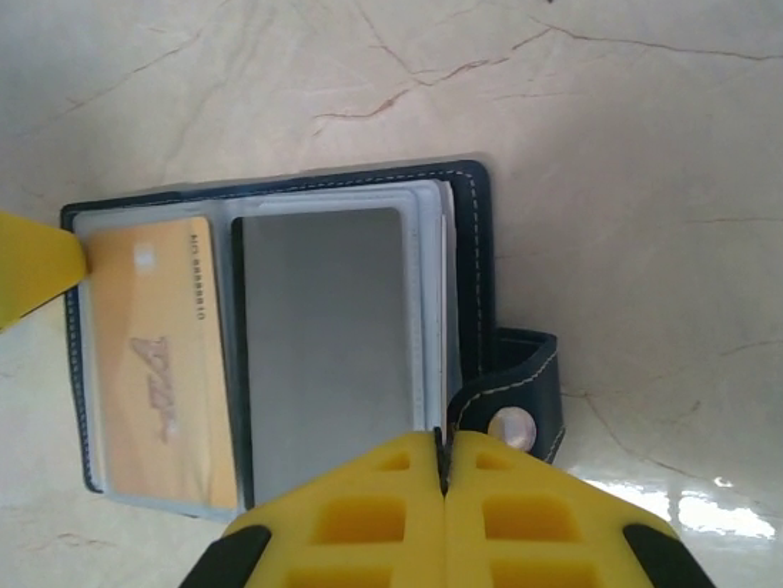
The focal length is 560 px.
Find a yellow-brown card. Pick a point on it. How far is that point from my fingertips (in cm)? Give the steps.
Where the fingertips would meet: at (444, 464), depth ≈ 9.3 cm
Yellow-brown card: at (159, 354), depth ≈ 16.5 cm
Forward = object depth - fingertip depth = 16.5 - 9.3 = 7.2 cm
Right of the fingertips ≈ -8.3 cm
Down from the fingertips ≈ -0.5 cm
Total distance = √(forward² + right² + down²) = √(7.2² + (-8.3)² + (-0.5)²) = 11.0 cm
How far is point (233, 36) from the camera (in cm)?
17.0
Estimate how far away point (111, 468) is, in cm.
17.4
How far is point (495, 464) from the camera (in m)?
0.079
